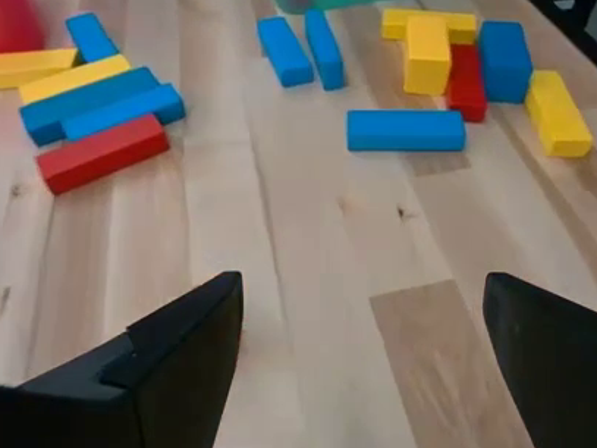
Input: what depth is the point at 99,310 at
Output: 243 mm
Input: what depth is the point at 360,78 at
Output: 354 mm
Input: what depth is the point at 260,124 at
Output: 327 mm
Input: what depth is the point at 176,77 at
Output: 363 mm
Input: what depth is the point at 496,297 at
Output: 98 mm
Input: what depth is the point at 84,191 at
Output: 294 mm
